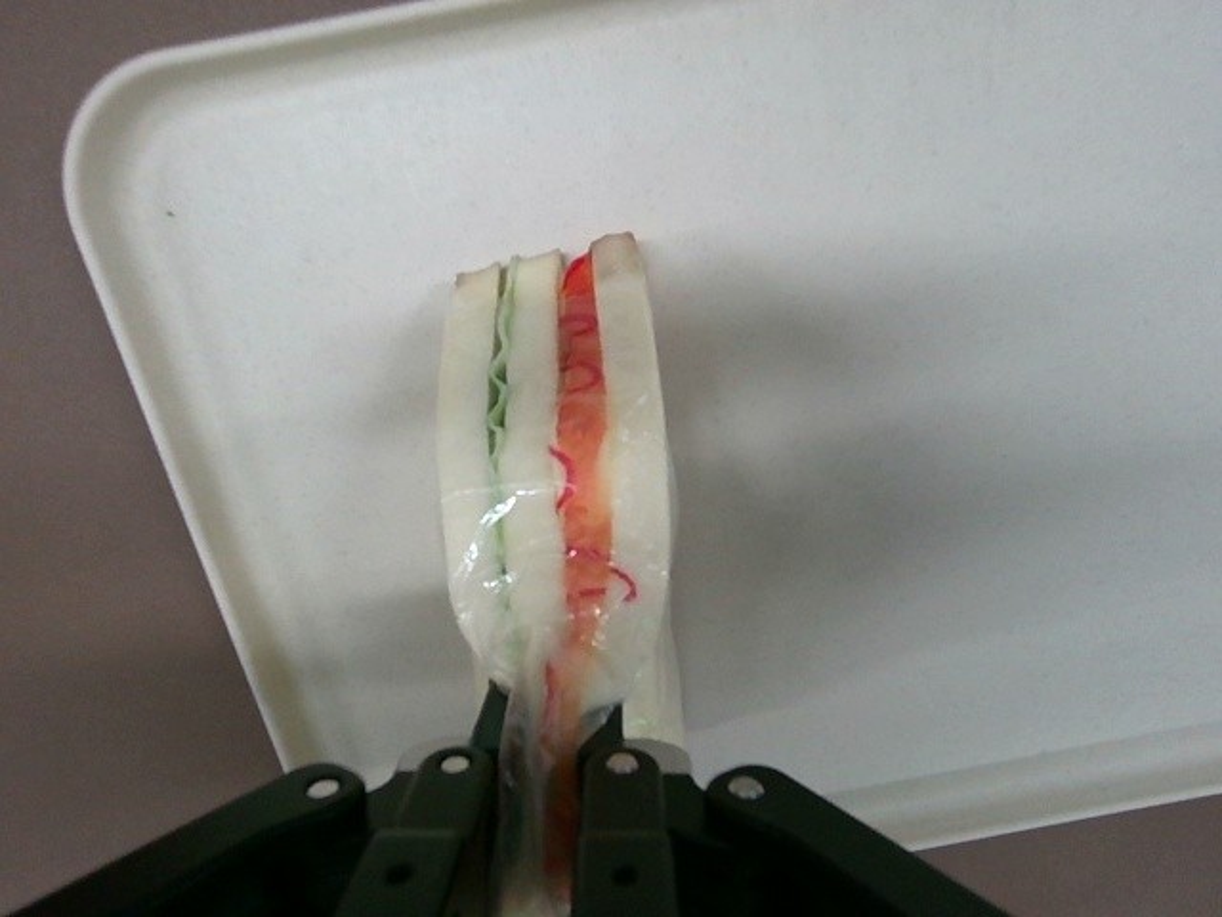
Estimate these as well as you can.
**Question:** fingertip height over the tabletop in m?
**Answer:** 0.059 m

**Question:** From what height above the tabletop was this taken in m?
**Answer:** 0.199 m

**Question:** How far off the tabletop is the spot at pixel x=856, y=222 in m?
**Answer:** 0.000 m

